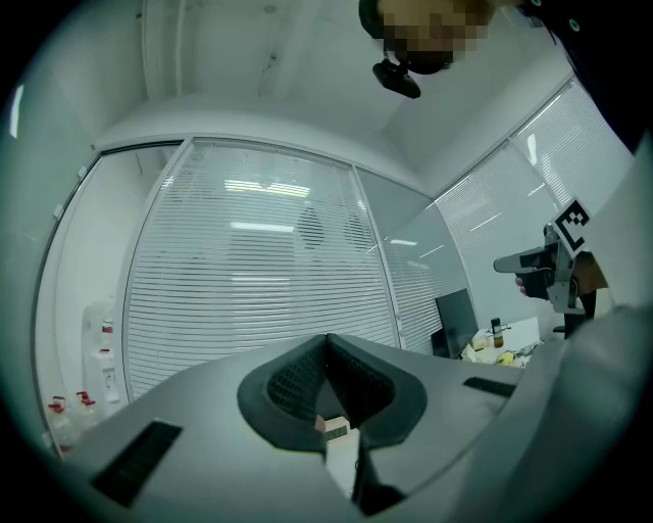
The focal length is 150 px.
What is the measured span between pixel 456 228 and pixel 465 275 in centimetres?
57.2

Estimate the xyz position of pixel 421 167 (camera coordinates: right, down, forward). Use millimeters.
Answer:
(1401, -1356, 1861)

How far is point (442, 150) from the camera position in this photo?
156.8 centimetres

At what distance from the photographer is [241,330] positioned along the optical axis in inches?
20.53

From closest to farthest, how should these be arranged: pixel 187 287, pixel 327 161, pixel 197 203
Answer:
pixel 187 287 < pixel 197 203 < pixel 327 161

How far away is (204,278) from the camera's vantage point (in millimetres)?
535

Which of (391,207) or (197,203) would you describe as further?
(391,207)

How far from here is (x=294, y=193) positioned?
0.887 meters

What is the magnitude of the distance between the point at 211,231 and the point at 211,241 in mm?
55

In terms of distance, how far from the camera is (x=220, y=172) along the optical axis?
745 mm

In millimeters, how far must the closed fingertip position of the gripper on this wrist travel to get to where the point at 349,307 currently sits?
659

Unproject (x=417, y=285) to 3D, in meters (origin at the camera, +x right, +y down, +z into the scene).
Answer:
(0.642, 0.186, 0.986)

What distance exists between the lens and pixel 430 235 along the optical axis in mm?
1334

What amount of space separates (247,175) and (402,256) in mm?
1152

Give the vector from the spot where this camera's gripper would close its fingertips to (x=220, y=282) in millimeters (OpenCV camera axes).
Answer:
(-441, 43, 448)

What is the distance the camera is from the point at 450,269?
4.215ft

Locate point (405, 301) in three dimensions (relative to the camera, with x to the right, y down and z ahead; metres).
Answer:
(0.493, 0.267, 0.883)

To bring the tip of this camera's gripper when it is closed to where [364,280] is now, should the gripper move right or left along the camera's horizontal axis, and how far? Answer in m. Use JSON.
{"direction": "right", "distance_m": 0.203}

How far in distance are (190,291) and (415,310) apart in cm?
120.9

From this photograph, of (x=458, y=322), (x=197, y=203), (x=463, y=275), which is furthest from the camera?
(x=463, y=275)

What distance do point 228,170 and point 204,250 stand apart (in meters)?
0.547

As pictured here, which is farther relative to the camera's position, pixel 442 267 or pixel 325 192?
pixel 442 267

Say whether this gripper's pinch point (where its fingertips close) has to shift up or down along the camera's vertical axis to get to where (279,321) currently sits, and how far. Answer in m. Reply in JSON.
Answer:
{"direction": "down", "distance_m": 0.201}

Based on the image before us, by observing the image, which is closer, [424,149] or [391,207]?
[391,207]

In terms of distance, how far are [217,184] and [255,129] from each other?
0.668 meters

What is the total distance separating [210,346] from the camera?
1.480ft

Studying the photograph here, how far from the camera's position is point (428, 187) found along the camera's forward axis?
1810 mm
